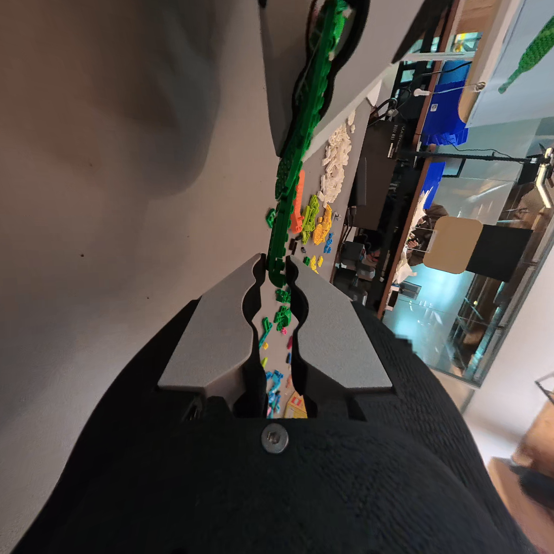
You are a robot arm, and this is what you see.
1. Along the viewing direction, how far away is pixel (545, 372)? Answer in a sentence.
The depth of pixel (545, 372) is 302.0 cm.
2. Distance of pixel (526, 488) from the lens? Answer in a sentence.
Pixel (526, 488) has a depth from the camera of 301.1 cm.
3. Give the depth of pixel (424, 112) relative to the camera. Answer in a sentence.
The range from the camera to pixel (424, 112) is 138.8 cm.
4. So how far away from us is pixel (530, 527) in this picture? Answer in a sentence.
The z-distance from the camera to pixel (530, 527) is 267.8 cm.
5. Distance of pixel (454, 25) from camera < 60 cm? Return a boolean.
false
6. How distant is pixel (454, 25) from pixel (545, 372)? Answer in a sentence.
In the real scene, pixel (545, 372) and pixel (454, 25) are separated by 401.8 cm, point to point.
